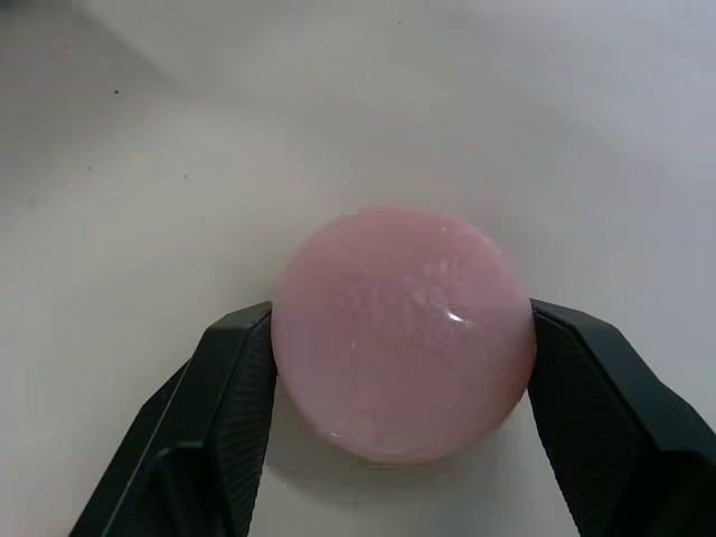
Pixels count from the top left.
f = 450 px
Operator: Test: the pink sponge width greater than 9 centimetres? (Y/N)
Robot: N.
